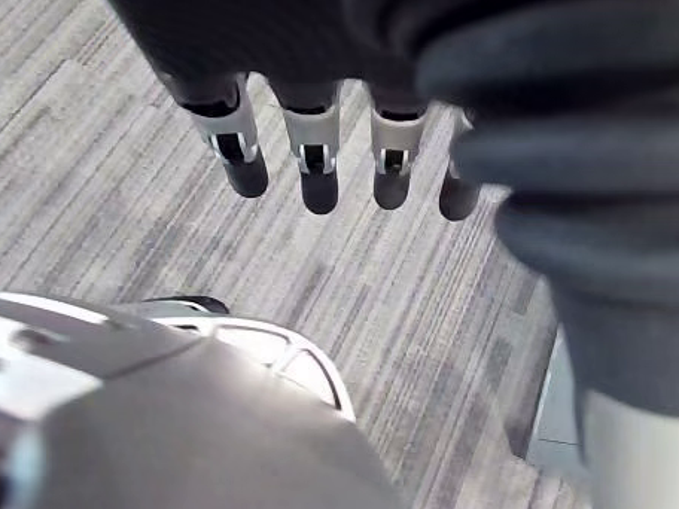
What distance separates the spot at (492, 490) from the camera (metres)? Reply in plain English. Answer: The spot at (492, 490) lies at roughly 0.567 m from the camera.
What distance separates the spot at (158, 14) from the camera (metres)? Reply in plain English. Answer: The spot at (158, 14) lies at roughly 0.068 m from the camera.
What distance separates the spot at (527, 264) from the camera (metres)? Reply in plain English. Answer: The spot at (527, 264) lies at roughly 0.053 m from the camera.
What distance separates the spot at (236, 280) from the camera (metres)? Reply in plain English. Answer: The spot at (236, 280) lies at roughly 0.581 m from the camera.
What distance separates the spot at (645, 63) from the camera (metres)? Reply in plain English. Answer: The spot at (645, 63) lies at roughly 0.034 m from the camera.
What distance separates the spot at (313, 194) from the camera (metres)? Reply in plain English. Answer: The spot at (313, 194) lies at roughly 0.186 m from the camera.
